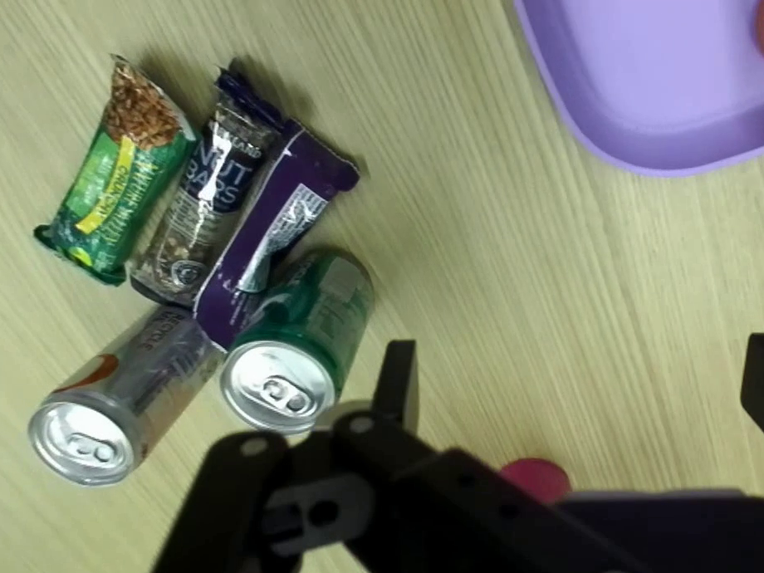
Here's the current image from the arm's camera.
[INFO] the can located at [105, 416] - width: 5.3 centimetres
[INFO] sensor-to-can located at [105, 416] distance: 28.6 centimetres
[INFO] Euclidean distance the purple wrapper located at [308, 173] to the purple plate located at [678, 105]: 19.4 centimetres
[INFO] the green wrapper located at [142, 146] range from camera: 31.3 centimetres
